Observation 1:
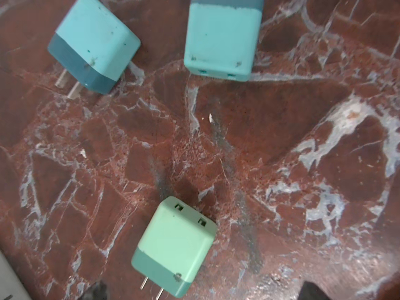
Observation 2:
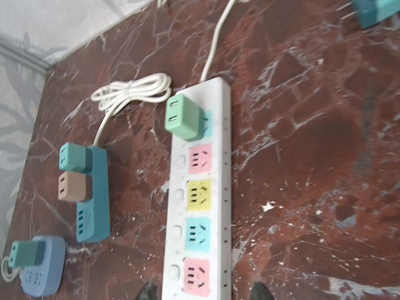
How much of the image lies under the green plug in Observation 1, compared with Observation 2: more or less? less
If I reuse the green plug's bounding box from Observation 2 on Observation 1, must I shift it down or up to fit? down
